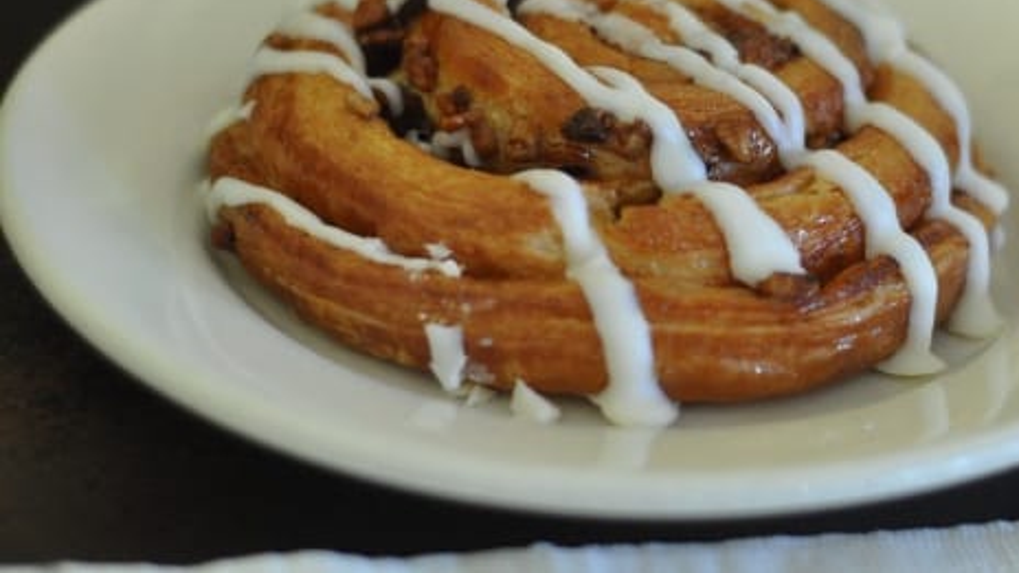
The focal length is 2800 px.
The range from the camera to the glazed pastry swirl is 17 inches.
